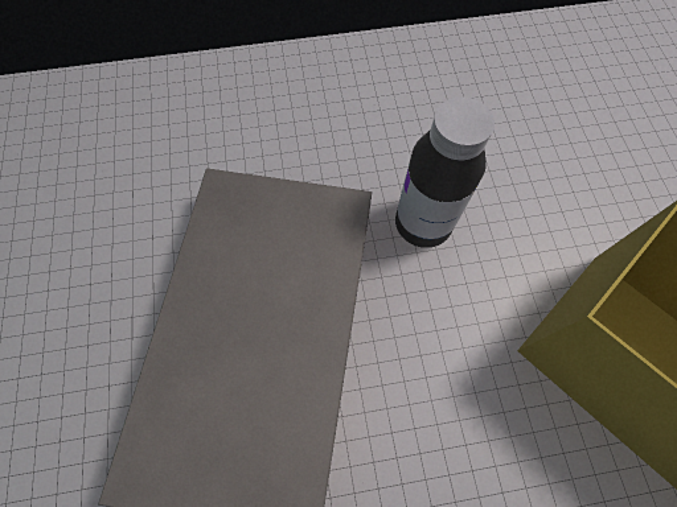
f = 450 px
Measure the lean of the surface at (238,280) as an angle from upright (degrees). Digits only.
90

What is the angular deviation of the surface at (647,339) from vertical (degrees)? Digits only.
90

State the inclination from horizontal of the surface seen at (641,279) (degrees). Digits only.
90

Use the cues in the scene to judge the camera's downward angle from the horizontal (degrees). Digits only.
68

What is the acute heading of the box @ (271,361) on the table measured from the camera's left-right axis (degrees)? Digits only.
81

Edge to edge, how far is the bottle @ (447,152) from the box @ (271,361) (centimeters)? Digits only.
2

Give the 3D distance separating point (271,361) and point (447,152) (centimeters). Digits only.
15

